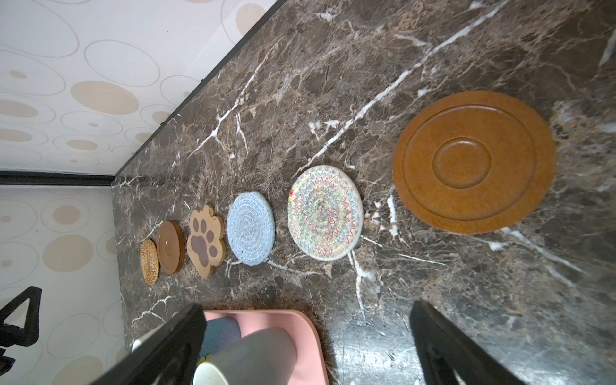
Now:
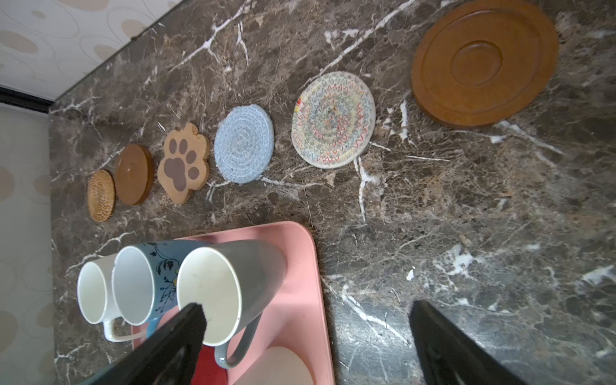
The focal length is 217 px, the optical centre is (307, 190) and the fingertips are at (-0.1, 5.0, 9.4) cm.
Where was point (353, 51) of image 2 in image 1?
[336, 142]
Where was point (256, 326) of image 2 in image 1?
out of view
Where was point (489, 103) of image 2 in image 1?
[481, 209]
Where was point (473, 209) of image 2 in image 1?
[478, 323]
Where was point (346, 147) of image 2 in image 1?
[337, 241]
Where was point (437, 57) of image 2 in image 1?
[418, 156]
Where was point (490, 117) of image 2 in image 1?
[483, 226]
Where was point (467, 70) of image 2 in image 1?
[452, 170]
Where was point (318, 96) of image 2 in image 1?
[307, 188]
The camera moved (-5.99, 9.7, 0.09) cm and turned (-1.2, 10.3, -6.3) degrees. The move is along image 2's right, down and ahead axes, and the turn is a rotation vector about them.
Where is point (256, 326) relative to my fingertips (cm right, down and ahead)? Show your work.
Same point in image 1: out of view, so can't triangulate
Estimated depth ≈ 24.3 cm
Right of the camera ≈ -5.7 cm
Down from the camera ≈ 14.2 cm
From the fingertips = (right, down, depth) - fingertips = (-5.7, 14.2, 24.3) - (-0.1, 5.0, 9.4) = (-5.6, 9.2, 14.9) cm
Would the fingertips close on that exact spot? no
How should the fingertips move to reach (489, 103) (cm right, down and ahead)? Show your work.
Same point in image 1: (481, 209)
Lens distortion: small
With the camera's turn undone = (481, 209) rotated by (1.2, -10.3, 6.3) degrees = (422, 217)
Shift in y = 217 - 103 = 114 px
Pixels from centre = 217 - 190 = 27 px
Depth = (focal length · move down - pixels from centre · move ahead) / shift = (217 · 9.7 - 27 · 0.09) / 114 = (2104.9 - 2.43) / 114 = 2102.47 / 114 = 18.4 cm
Right of the camera ≈ 15.5 cm
Down from the camera ≈ -6.9 cm
From the fingertips = (right, down, depth) - fingertips = (15.5, -6.9, 18.4) - (-0.1, 5.0, 9.4) = (15.6, -11.9, 9.0) cm
Would the fingertips close on that exact spot? no
